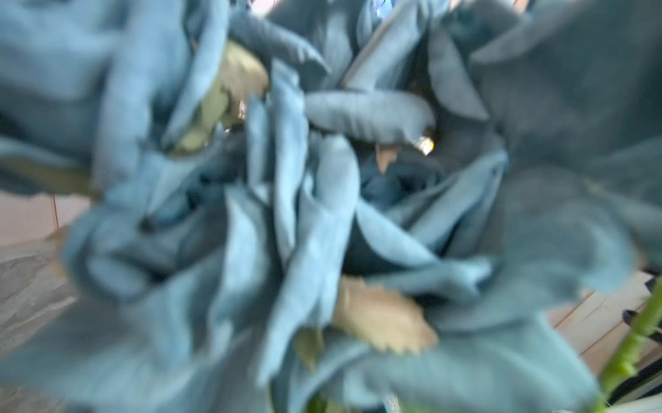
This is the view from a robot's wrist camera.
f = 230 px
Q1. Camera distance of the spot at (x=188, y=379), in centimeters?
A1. Around 5.5 cm.

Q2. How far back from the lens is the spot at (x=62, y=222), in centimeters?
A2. Around 41.6 cm.

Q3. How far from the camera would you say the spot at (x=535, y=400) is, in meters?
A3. Around 0.046 m.

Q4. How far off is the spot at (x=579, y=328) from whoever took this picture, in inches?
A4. Around 20.2 in.

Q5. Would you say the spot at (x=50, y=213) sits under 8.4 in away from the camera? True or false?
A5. False.

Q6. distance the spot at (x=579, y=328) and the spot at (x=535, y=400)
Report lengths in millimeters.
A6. Around 731 mm.

